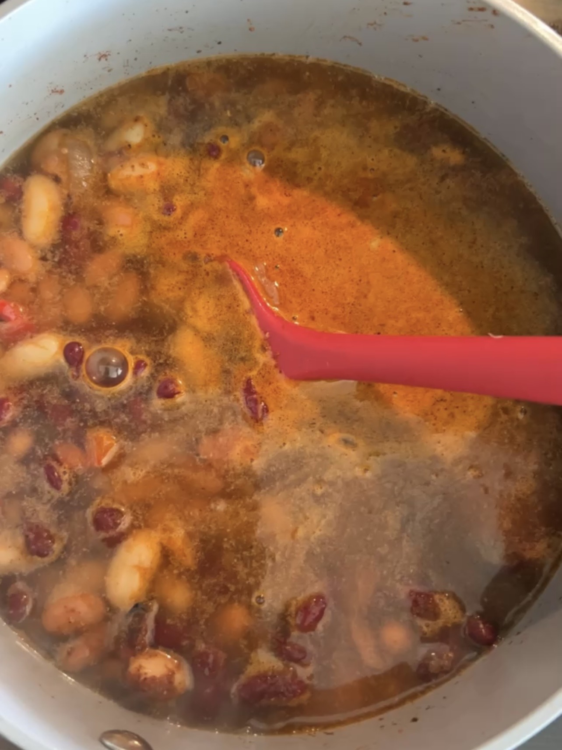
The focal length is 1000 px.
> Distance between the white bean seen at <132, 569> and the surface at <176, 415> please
approximately 0.038 m
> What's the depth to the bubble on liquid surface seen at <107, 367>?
approximately 0.244 m
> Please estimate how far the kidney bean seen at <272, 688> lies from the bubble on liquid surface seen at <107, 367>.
approximately 0.086 m
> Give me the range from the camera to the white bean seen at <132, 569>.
approximately 0.236 m
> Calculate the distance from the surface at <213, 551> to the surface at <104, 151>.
approximately 0.103 m
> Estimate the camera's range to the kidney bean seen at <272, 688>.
approximately 0.234 m
